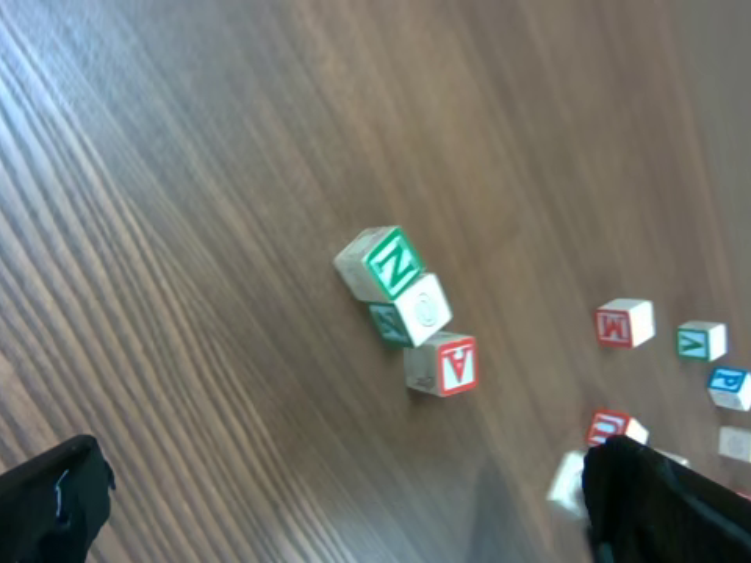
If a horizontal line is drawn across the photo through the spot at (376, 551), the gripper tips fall above it.
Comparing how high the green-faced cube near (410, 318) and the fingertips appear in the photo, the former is higher.
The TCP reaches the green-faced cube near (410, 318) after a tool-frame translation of 3.0 cm to the right, 6.2 cm down and 16.2 cm forward.
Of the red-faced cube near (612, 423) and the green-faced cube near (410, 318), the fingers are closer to the green-faced cube.
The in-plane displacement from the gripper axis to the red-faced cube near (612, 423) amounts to 20.4 cm to the right and 20.2 cm down.
